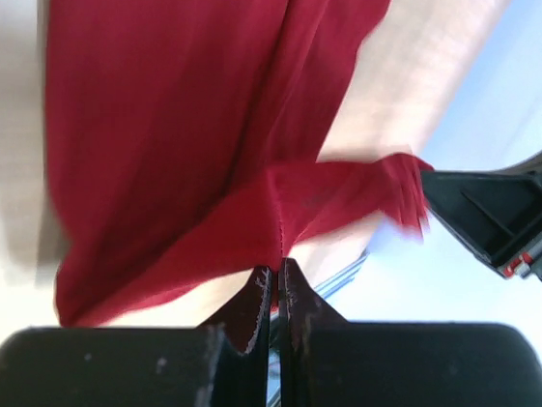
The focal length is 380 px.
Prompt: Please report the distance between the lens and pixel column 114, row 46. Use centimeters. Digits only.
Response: 15.7

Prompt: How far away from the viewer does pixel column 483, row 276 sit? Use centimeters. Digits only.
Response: 67.7

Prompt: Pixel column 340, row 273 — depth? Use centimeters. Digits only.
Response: 73.8

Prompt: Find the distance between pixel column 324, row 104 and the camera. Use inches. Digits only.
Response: 11.7

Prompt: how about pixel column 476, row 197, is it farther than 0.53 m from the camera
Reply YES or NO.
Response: NO

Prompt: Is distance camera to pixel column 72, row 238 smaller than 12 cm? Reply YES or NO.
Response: NO

